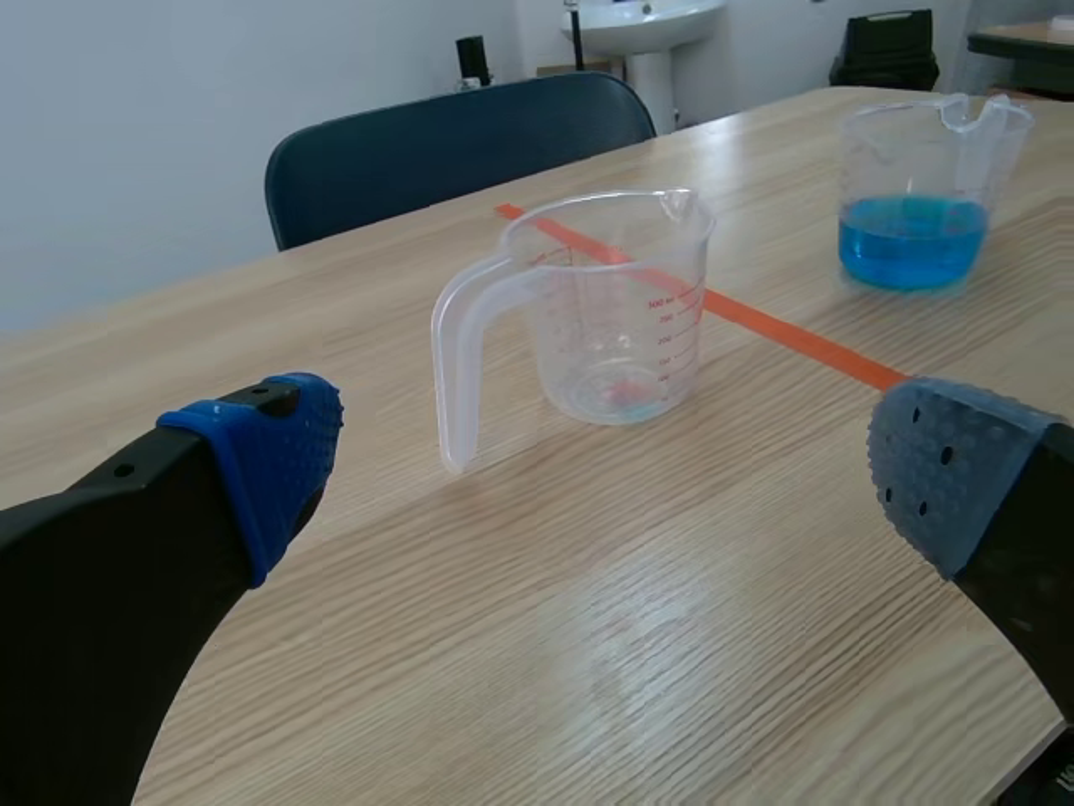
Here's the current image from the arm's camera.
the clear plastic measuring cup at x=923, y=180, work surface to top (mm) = 85
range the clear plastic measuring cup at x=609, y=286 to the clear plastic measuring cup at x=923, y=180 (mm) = 266
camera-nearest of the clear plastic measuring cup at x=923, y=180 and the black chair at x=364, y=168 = clear plastic measuring cup
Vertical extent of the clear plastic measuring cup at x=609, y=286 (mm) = 87
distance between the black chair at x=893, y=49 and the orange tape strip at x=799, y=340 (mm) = 2244
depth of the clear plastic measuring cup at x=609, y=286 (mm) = 260
